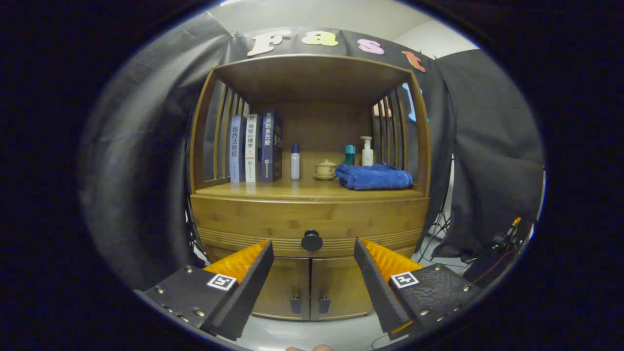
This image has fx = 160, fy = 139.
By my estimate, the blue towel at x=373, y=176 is 34 cm from the camera.
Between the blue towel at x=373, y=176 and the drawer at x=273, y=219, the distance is 24 cm.
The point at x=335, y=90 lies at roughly 48 cm from the camera.
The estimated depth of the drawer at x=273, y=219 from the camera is 28 cm.
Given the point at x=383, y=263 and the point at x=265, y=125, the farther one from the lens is the point at x=265, y=125.
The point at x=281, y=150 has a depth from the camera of 58 cm.
